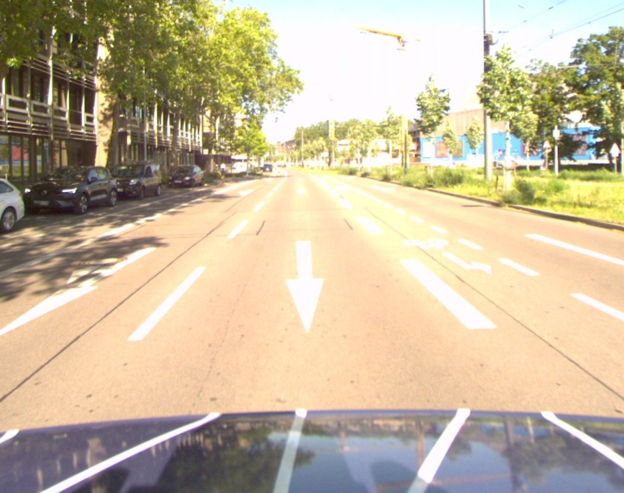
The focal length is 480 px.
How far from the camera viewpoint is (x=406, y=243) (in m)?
9.58

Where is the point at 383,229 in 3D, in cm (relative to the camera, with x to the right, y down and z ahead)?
(171, -48, 1176)

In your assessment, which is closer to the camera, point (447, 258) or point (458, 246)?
point (447, 258)

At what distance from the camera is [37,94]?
33.0 meters

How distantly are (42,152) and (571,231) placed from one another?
32.1 meters

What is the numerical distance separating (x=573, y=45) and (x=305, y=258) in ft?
192

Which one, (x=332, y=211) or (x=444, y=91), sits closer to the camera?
(x=332, y=211)

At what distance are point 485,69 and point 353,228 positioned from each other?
1381 cm

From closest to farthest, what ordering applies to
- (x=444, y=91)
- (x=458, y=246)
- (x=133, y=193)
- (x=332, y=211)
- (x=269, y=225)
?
(x=458, y=246)
(x=269, y=225)
(x=332, y=211)
(x=133, y=193)
(x=444, y=91)

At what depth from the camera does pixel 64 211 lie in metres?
15.4

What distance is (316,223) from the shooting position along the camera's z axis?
13.2 metres

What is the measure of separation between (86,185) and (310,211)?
7.82m

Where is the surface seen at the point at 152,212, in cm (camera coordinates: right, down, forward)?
(-578, -128, 1730)

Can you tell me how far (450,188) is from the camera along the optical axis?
21.7 m

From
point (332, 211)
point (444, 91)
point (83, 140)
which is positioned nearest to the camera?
point (332, 211)

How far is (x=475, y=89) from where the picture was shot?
56.8 ft

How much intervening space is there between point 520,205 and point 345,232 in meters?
5.97

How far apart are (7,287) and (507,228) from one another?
32.4 feet

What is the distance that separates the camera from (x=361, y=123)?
4768 cm

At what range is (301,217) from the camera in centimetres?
1454

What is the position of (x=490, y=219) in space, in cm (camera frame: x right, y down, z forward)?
(467, -77, 1280)

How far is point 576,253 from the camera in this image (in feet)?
26.8

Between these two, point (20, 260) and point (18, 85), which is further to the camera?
point (18, 85)
